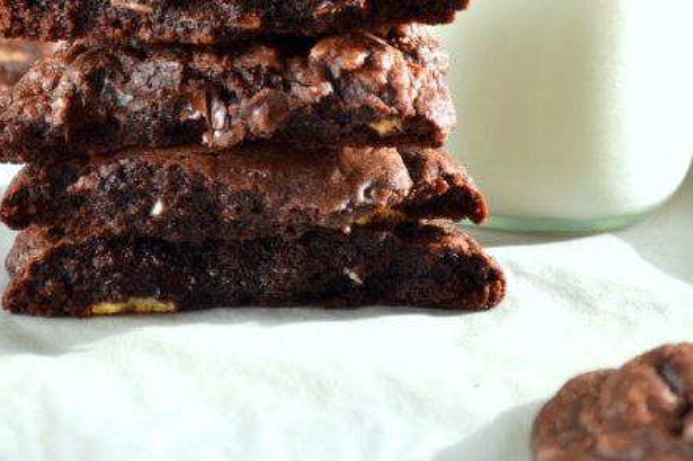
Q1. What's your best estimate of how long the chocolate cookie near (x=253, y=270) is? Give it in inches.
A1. about 4 inches

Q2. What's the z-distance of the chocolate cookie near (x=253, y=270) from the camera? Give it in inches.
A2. about 17 inches

